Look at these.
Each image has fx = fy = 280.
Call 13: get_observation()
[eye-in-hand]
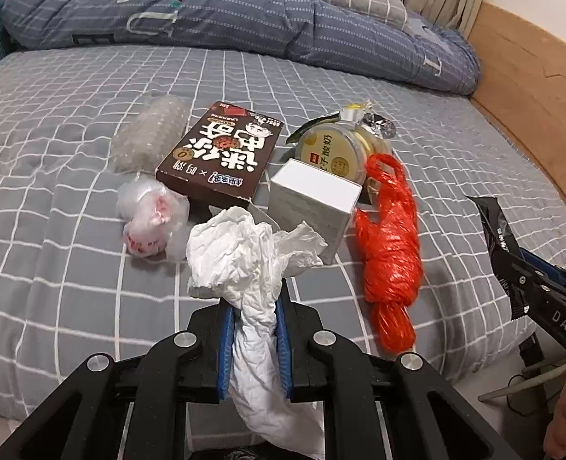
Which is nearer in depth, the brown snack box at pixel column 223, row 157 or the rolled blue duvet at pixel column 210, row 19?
Of the brown snack box at pixel column 223, row 157 and the rolled blue duvet at pixel column 210, row 19, the camera is closer to the brown snack box.
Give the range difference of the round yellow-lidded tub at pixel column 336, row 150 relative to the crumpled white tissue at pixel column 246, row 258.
From the viewpoint, the round yellow-lidded tub at pixel column 336, row 150 is farther than the crumpled white tissue at pixel column 246, row 258 by approximately 19.8 cm.
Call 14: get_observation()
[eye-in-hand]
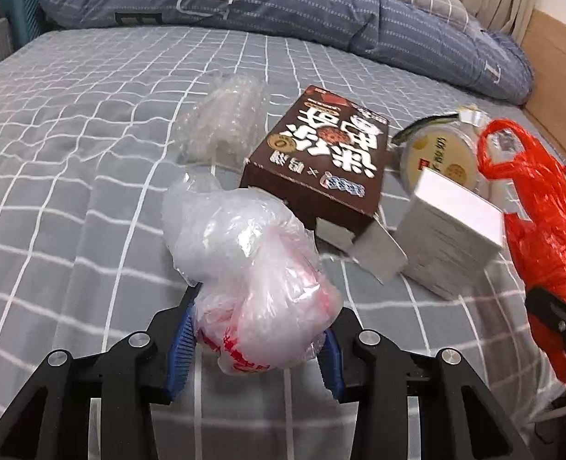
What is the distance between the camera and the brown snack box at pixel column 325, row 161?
The camera sees the brown snack box at pixel column 325, row 161 at a depth of 19.0 cm.
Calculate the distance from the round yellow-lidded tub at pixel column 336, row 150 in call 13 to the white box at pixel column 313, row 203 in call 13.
The distance separating the round yellow-lidded tub at pixel column 336, row 150 in call 13 and the white box at pixel column 313, row 203 in call 13 is roughly 10.2 cm.
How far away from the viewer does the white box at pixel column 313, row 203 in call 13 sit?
The picture puts the white box at pixel column 313, row 203 in call 13 at a depth of 22.2 cm.
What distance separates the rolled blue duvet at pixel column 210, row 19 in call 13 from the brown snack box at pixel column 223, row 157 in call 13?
The straight-line distance between the rolled blue duvet at pixel column 210, row 19 in call 13 and the brown snack box at pixel column 223, row 157 in call 13 is 62.1 cm.
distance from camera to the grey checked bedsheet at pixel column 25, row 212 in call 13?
Relative to the camera, the grey checked bedsheet at pixel column 25, row 212 in call 13 sits at a depth of 19.6 cm.
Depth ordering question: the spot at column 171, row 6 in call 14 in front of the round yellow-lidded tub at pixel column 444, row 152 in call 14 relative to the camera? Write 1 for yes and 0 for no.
0
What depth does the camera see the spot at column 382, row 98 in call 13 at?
The spot at column 382, row 98 in call 13 is at a depth of 70.1 cm.
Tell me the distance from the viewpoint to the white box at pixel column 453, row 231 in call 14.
The estimated depth of the white box at pixel column 453, row 231 in call 14 from the camera is 15.4 cm.
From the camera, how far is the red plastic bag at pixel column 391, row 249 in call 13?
The camera depth at the red plastic bag at pixel column 391, row 249 in call 13 is 22.0 cm.
